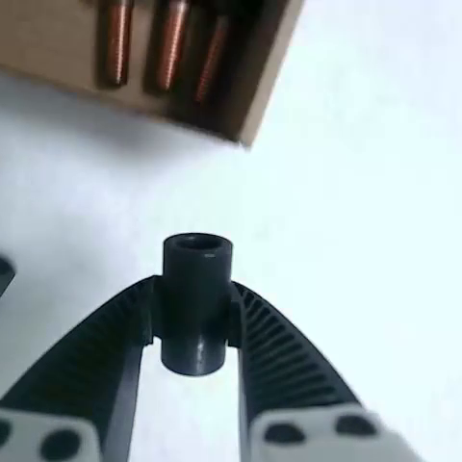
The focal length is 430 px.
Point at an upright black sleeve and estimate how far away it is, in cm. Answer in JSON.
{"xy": [197, 258], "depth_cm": 11.8}
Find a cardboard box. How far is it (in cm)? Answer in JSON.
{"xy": [38, 39], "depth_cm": 16.3}
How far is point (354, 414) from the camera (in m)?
0.080
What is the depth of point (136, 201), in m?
0.184
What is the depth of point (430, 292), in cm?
19.4
